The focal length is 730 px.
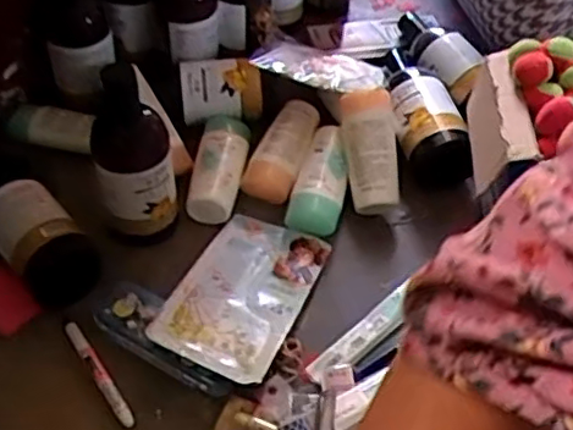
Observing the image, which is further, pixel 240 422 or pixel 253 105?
pixel 253 105

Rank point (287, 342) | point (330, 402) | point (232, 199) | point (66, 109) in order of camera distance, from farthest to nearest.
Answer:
point (66, 109)
point (232, 199)
point (287, 342)
point (330, 402)

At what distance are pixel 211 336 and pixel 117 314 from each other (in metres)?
0.081

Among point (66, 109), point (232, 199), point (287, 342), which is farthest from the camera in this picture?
point (66, 109)

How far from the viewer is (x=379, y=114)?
69.5 centimetres

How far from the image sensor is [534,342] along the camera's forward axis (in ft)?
0.793

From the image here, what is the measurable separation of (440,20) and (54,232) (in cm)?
55.4

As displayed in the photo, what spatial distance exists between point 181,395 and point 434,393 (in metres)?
0.326

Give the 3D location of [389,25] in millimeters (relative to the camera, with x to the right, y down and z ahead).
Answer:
(122, -226, 873)

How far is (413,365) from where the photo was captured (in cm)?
29.1

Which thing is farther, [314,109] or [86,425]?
[314,109]

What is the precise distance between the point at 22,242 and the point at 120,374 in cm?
13.2

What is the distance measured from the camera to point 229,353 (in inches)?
22.25

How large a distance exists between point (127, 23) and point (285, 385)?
0.390 metres

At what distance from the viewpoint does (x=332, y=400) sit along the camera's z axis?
1.758 ft

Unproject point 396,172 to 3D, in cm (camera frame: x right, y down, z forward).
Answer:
(10.2, -3.9, 68.2)

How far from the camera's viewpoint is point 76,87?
71.8 cm

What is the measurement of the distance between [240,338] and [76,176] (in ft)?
0.816

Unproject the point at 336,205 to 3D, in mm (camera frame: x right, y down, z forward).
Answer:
(46, -8, 671)

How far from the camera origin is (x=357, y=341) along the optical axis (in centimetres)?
60.2

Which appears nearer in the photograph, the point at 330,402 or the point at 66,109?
the point at 330,402

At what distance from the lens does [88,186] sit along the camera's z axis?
69.2 cm

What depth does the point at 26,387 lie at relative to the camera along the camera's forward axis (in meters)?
0.560
